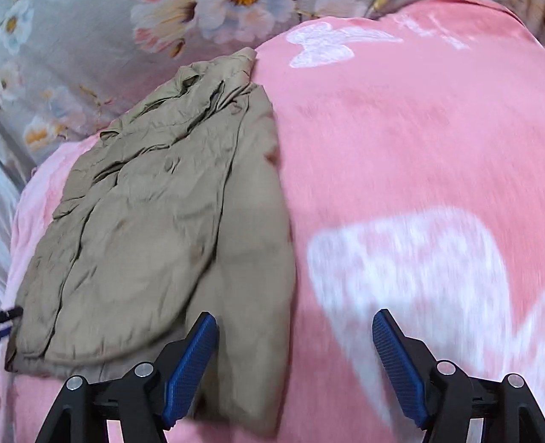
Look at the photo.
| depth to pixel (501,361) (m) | 0.07 |
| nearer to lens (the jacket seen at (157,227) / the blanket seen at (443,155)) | blanket |
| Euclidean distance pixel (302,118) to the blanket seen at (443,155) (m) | 0.14 |
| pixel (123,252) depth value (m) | 0.17 |
